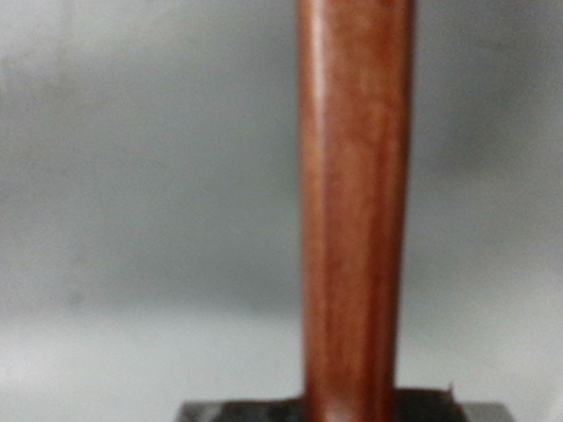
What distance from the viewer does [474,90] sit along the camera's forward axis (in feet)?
0.318

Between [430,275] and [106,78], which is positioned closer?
[106,78]

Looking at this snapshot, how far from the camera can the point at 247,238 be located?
10.1 centimetres

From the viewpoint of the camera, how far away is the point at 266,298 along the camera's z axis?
4.21 inches

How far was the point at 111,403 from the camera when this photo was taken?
0.111m

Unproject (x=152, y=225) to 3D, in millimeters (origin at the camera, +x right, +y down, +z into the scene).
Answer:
(-25, 3, 98)

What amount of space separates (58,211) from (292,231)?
4.2 centimetres

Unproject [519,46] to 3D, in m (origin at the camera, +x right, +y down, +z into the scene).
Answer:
(0.040, -0.029, 0.095)

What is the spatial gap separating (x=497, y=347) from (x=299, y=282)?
0.049m

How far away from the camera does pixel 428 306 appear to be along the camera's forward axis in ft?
0.373

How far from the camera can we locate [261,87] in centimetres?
9.1

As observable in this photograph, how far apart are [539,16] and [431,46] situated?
19 mm

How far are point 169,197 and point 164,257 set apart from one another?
0.039ft

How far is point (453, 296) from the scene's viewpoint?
0.114 meters

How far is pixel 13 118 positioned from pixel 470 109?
3.08 inches

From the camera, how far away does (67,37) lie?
84 mm

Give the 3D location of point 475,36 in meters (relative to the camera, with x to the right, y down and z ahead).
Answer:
(0.032, -0.030, 0.093)

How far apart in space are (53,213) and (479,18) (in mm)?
80

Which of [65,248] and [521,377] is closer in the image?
[65,248]

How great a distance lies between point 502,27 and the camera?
93 mm

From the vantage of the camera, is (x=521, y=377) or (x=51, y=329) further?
(x=521, y=377)
